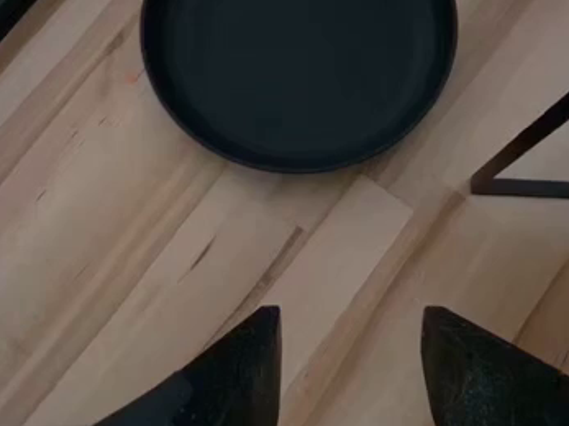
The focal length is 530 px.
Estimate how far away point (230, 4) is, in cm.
35.2
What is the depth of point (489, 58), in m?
0.35
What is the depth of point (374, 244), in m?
0.33
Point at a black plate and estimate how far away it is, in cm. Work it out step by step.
Pixel: (299, 33)
Edges: (145, 58), (451, 58)
Span in the image = 451 - 145 = 306 px
Physical span ≈ 18.9 cm
Distance = focal length * physical span / span in the image = 530 * 18.9 / 306 = 32.7 cm
